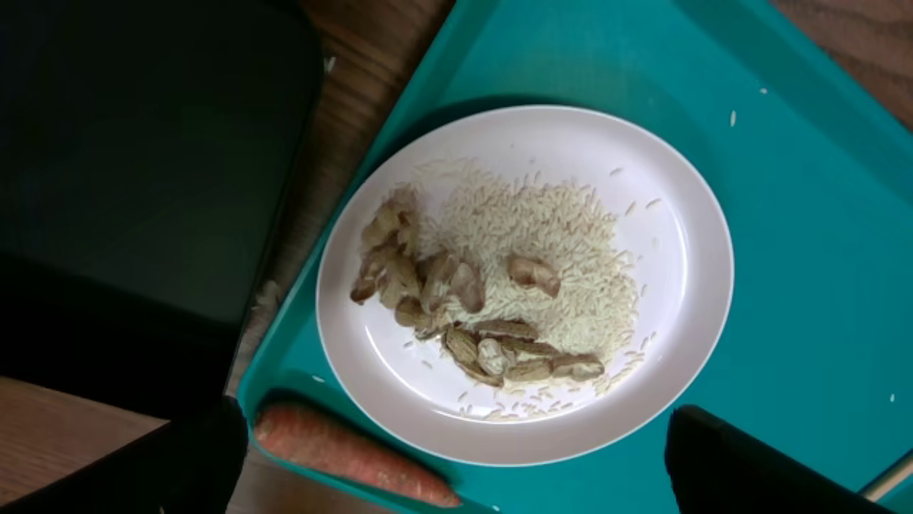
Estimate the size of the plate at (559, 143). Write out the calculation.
Physical span ≈ 18.2 cm
Opposite edges: (317, 285), (732, 285)
Span in pixels = 732 − 317 = 415 px
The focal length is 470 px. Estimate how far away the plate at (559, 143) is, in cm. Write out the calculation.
Distance = focal length × physical span / span in pixels = 470 × 18.2 / 415 = 20.6 cm
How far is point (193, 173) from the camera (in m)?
0.198
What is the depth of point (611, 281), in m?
0.215
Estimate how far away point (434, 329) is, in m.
0.216
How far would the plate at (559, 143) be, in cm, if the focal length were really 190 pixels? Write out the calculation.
Distance = focal length × physical span / span in pixels = 190 × 18.2 / 415 = 8.3 cm
